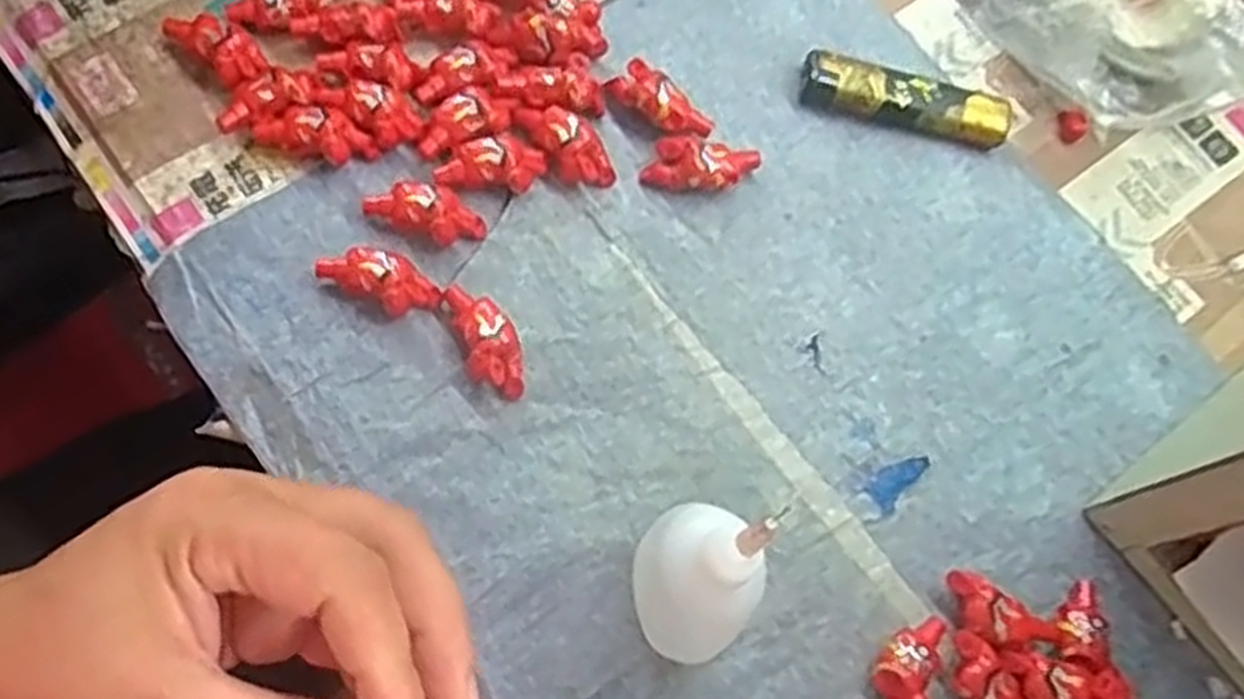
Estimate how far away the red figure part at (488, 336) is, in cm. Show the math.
Edge pixels: (456, 284), (509, 402)
Physical size: about 4.4 cm
Apparent size = sqrt((509 - 456)^2 + (402 - 284)^2) = 129 px
Focal length: about 1020 px
Depth = focal length * physical size / apparent size = 1020 * 4.4 / 129 = 34.8 cm
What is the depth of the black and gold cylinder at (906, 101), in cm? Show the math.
Edge pixels: (799, 75), (1011, 128)
Physical size: about 8.4 cm
Apparent size = sqrt((1011 - 799)^2 + (128 - 75)^2) = 219 px
Depth = focal length * physical size / apparent size = 1020 * 8.4 / 219 = 39.1 cm
